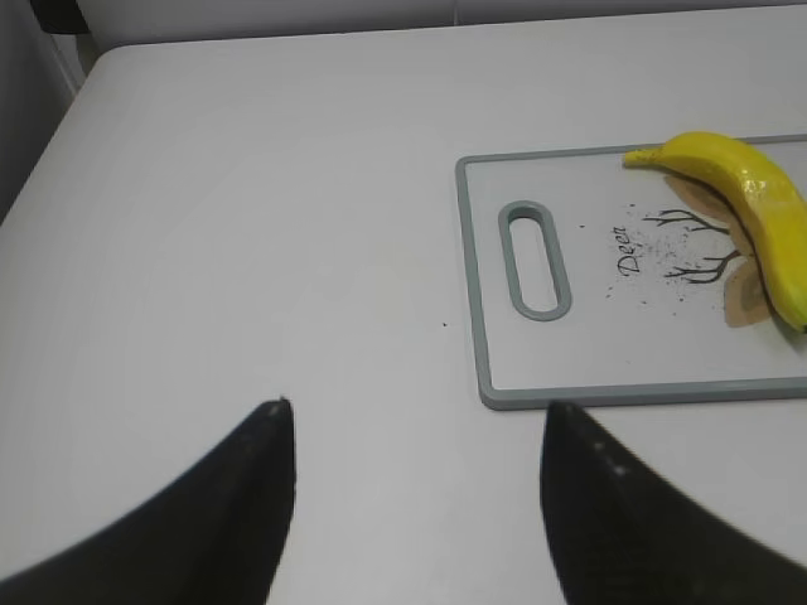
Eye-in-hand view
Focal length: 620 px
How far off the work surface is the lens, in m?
About 0.342 m.
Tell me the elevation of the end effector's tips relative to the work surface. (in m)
About 0.228 m.
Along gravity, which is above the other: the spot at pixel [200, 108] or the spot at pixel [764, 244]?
The spot at pixel [764, 244].
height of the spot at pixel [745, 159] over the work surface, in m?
About 0.036 m.
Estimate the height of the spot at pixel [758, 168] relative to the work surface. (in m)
About 0.037 m.
